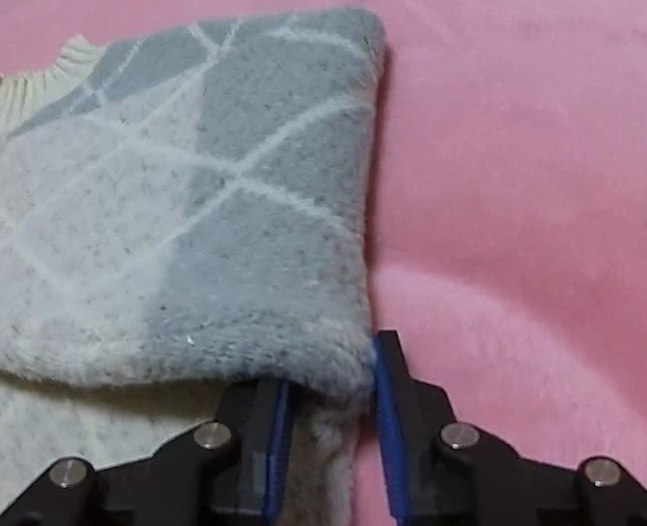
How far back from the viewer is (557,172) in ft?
0.440

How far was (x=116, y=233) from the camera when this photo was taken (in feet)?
0.517

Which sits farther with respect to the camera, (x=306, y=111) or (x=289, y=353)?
(x=306, y=111)

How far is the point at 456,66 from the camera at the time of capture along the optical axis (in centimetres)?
16.8

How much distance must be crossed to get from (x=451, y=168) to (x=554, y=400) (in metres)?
0.079

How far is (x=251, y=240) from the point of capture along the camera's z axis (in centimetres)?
13.3

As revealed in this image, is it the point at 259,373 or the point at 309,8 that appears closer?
the point at 259,373

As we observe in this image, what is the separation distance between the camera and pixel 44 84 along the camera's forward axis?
270 mm

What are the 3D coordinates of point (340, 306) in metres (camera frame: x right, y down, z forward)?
(0.004, 0.011, 0.114)

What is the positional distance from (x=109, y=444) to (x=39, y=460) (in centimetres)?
3.3

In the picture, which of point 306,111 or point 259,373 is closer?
point 259,373

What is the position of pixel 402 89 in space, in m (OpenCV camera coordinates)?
(0.030, -0.066, 0.170)

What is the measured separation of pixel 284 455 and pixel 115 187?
0.132 meters

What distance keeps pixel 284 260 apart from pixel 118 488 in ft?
0.236

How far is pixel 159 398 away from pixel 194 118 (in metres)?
0.110

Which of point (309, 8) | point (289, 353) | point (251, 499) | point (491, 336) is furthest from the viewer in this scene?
point (309, 8)

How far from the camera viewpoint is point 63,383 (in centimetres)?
13.9

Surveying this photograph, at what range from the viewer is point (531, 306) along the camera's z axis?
0.395 feet

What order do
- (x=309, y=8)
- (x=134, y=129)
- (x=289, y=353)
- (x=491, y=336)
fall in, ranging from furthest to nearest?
(x=309, y=8) > (x=134, y=129) > (x=491, y=336) > (x=289, y=353)

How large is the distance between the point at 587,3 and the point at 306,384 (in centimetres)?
19.7

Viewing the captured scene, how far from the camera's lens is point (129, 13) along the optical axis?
0.298 meters

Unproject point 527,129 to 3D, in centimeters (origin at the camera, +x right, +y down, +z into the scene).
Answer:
(6.9, -4.4, 14.5)

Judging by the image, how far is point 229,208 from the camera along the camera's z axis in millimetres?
144
